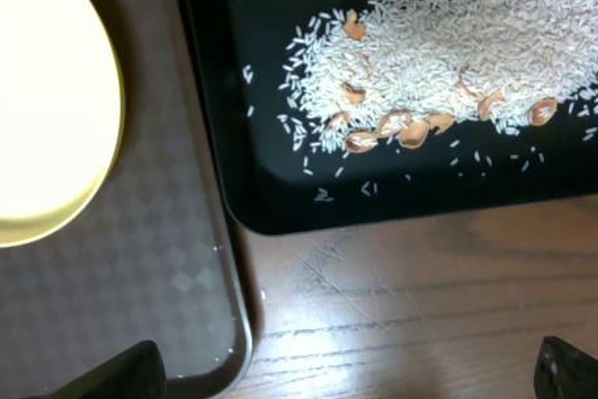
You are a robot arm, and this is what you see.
<question>How far is the yellow plate at x=22, y=72 laterally from where the fingertips are? [centimetres]</question>
<answer>Left 19.9 cm.</answer>
<question>What's the tool-frame vertical offset between the gripper's line and the yellow plate at x=22, y=72? [centimetres]</question>
<answer>Up 4.6 cm.</answer>
<question>Does the TCP fall short of the yellow plate at x=22, y=72 after 30 cm along its heading?</question>
<answer>No.</answer>
